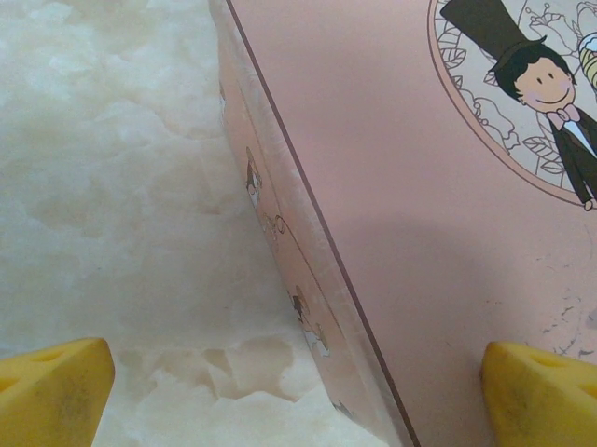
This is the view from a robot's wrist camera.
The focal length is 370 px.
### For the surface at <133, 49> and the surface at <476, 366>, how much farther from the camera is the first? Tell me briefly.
That's about 11 cm.

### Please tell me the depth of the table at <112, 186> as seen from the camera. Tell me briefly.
Depth: 18 cm.

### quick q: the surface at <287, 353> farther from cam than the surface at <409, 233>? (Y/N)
Y

